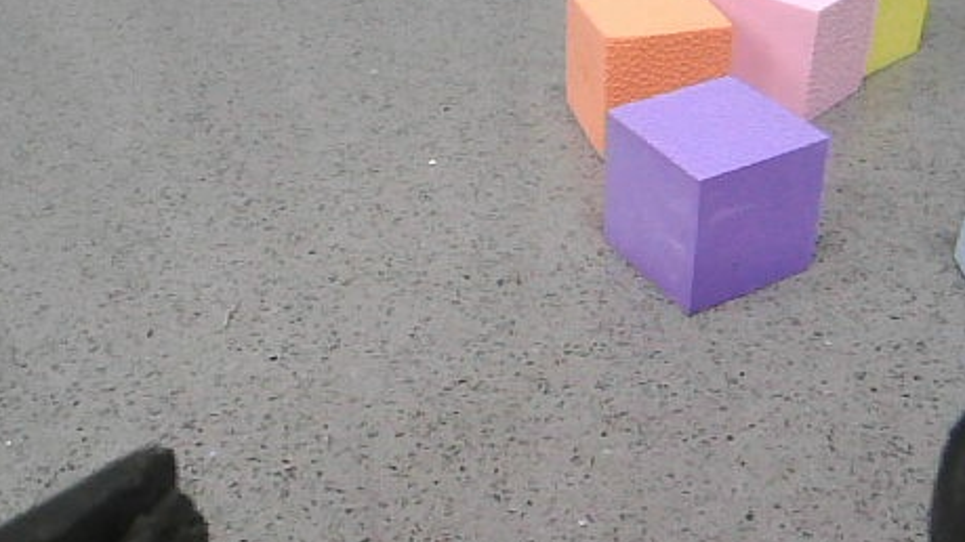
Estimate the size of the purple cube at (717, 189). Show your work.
Real span: about 8.8 cm
Endpoints: (717, 80), (717, 303)
Span in the image = 303 - 80 = 223 px
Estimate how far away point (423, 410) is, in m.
0.343
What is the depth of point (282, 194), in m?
0.450
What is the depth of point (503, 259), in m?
0.413
